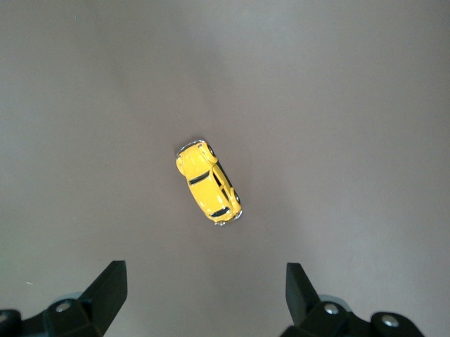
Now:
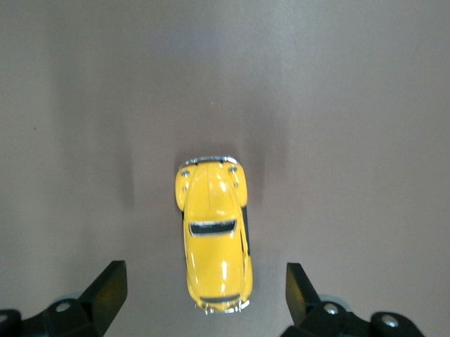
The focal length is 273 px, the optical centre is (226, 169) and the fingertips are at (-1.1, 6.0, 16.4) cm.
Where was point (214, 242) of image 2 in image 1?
[202, 184]
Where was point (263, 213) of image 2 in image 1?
[231, 161]
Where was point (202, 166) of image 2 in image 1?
[185, 150]
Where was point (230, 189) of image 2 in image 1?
[201, 156]
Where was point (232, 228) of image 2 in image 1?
[208, 175]
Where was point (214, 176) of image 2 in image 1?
[191, 153]
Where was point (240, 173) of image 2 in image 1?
[204, 145]
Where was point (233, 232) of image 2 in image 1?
[210, 176]
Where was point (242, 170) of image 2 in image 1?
[205, 143]
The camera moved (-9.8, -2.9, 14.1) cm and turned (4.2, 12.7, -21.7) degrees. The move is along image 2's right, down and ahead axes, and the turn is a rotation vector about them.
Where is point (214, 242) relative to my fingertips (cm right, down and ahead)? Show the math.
Same point in image 1: (202, 184)
Lens distortion: small
With the camera's turn undone = (202, 184) rotated by (-4.2, -12.7, 21.7) degrees = (132, 183)
Shift in x = 132 - 214 = -82 px
Pixels from centre = 132 - 226 = -94 px
Depth = (focal length * move right - pixels from centre * move ahead) / shift = (273 * (-9.8) - (-94) * 14.1) / (-82) = (-2675.4 - (-1325.4)) / (-82) = -1350 / (-82) = 16.5 cm
Right of the camera = (x - centre x) * depth / focal length = (214 - 226) * 16.5 / 273 = -0.7 cm
Down from the camera = (y - centre y) * depth / focal length = (242 - 169) * 16.5 / 273 = 4.4 cm
Offset = (right, down, depth) - fingertips = (-0.7, 4.4, 16.5) - (-1.1, 6.0, 16.4) = (0.4, -1.6, 0.1) cm
Between the fingers? maybe
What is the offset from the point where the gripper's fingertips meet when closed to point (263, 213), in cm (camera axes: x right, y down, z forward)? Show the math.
Same point in image 1: (231, 161)
Lens distortion: small
With the camera's turn undone = (231, 161) rotated by (-4.2, -12.7, 21.7) degrees = (170, 172)
Shift in x = 170 - 263 = -93 px
Pixels from centre = 170 - 226 = -56 px
Depth = (focal length * move right - pixels from centre * move ahead) / shift = (273 * (-9.8) - (-56) * 14.1) / (-93) = (-2675.4 - (-789.6)) / (-93) = -1885.8 / (-93) = 20.3 cm
Right of the camera = (x - centre x) * depth / focal length = (263 - 226) * 20.3 / 273 = 2.8 cm
Down from the camera = (y - centre y) * depth / focal length = (213 - 169) * 20.3 / 273 = 3.3 cm
Offset = (right, down, depth) - fingertips = (2.8, 3.3, 20.3) - (-1.1, 6.0, 16.4) = (3.9, -2.7, 3.9) cm
Between the fingers? no
